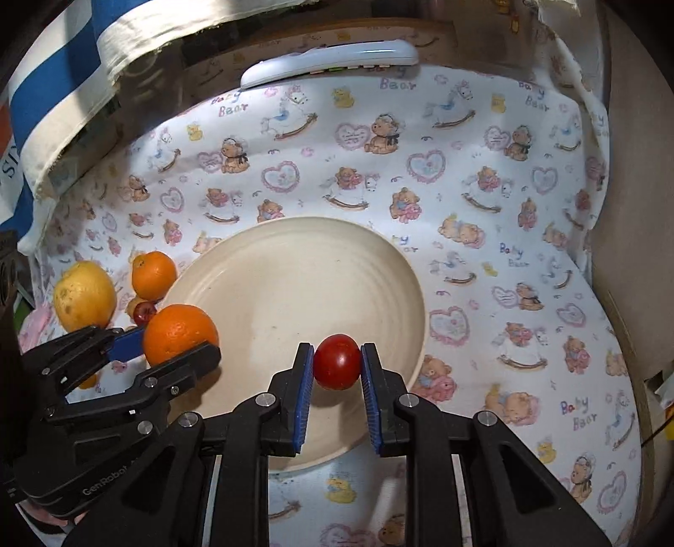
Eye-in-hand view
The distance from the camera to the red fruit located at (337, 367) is 10.8 cm.
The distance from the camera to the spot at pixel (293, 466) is 9.4 cm.
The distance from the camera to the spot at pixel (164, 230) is 26.1 cm.
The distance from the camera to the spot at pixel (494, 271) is 21.1 cm.
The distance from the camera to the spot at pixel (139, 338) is 12.8 cm.
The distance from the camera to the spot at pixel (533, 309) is 17.4 cm.
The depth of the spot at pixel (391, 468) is 11.0 cm.
